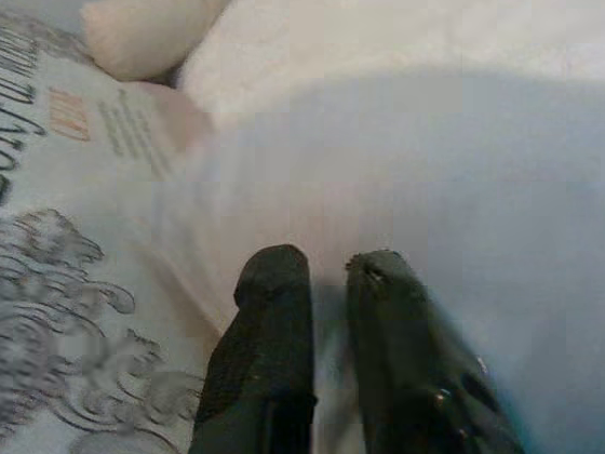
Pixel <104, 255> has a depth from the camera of 11 inches.
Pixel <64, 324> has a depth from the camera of 8 inches.
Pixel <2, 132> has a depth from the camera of 15 inches.
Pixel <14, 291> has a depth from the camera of 9 inches.
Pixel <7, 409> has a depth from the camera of 6 inches.
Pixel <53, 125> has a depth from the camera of 18 inches.
